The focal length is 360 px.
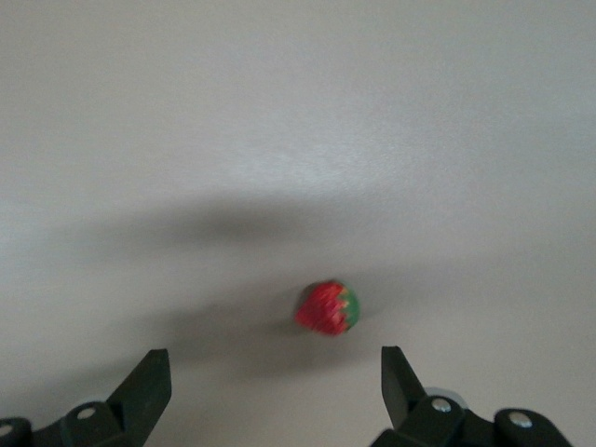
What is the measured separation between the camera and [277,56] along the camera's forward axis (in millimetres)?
220

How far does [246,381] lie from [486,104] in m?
0.23

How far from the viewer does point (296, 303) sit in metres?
0.23

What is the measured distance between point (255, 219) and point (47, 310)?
142mm

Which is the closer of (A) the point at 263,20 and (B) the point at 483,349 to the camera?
(A) the point at 263,20

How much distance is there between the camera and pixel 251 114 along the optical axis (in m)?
0.22

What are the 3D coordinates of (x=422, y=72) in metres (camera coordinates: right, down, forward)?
(0.076, -0.096, 0.224)

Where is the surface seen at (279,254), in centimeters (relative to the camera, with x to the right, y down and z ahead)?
(-1.3, 1.9, 22.8)

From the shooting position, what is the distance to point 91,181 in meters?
0.22

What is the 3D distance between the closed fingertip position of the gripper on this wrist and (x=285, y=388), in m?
0.08

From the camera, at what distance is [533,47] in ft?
0.74

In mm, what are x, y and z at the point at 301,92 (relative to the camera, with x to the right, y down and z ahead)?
(1, -82, 222)

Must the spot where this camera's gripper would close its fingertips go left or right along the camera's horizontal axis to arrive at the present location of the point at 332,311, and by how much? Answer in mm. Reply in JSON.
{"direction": "right", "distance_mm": 30}

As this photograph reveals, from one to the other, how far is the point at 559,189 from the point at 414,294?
0.12 metres

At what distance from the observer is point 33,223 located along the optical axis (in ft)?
0.72

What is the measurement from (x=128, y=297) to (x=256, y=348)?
0.285 feet

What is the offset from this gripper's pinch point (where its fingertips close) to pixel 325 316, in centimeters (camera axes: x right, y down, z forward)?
(2.5, -0.7, 4.6)

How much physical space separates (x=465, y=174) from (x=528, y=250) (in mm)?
67

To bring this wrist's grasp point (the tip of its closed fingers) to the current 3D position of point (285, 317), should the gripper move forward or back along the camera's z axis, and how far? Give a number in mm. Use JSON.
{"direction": "forward", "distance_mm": 67}

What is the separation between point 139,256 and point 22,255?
0.07 meters

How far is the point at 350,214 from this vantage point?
0.23m

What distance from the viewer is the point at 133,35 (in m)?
0.21

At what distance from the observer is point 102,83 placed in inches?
8.48

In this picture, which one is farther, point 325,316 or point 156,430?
point 156,430
